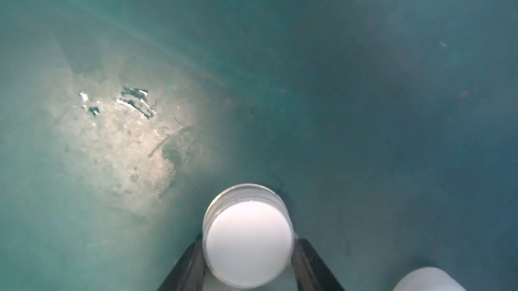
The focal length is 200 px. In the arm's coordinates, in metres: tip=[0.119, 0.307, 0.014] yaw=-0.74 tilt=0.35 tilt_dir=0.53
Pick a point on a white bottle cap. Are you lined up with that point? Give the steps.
White bottle cap: at (249, 241)
Going straight down, the gripper lands at: (245, 254)
Error right in the image ≈ 0.001 m
Error up in the image ≈ 0.011 m
Image right, in the arm's axes = (cos(yaw), sin(yaw)) = (cos(-0.74), sin(-0.74)) = (0.738, -0.674)
Image up, in the arm's axes = (-sin(yaw), cos(yaw)) = (0.674, 0.738)
Move = error right * image right + error up * image up = 0.001 * (0.738, -0.674) + 0.011 * (0.674, 0.738) = (0.008, 0.007) m
Goal = tip + move = (0.119, 0.307) + (0.008, 0.007) = (0.127, 0.314) m
Length of the move = sqrt(0.008^2 + 0.007^2) = 0.011 m
Lined up (within 0.02 m)? 0.011 < 0.02, so yes
